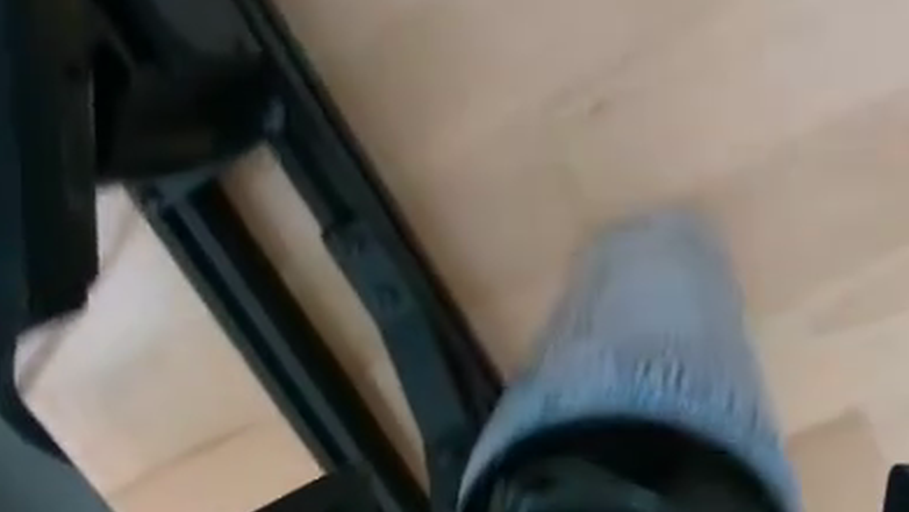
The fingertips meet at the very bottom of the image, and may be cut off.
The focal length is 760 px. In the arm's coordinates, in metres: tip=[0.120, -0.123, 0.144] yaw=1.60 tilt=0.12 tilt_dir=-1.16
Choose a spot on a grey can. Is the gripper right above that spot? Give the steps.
Grey can: at (626, 406)
Where the gripper would land: (620, 447)
Gap right in the picture ≈ 0.000 m
Gap up in the picture ≈ 0.007 m
Picture right, in the arm's axes = (cos(yaw), sin(yaw)) = (cos(1.60), sin(1.60)) = (-0.029, 1.000)
Picture up, in the arm's axes = (-sin(yaw), cos(yaw)) = (-1.000, -0.029)
Move = gap right × picture right + gap up × picture up = 0.000 × (-0.029, 1.000) + 0.007 × (-1.000, -0.029) = (-0.007, 0.000) m
New position = tip + move = (0.120, -0.123) + (-0.007, 0.000) = (0.113, -0.123) m
Distance to move = √((-0.007)² + 0.000²) = 0.007 m
Lined up (within 0.02 m)? 0.007 < 0.02, so yes
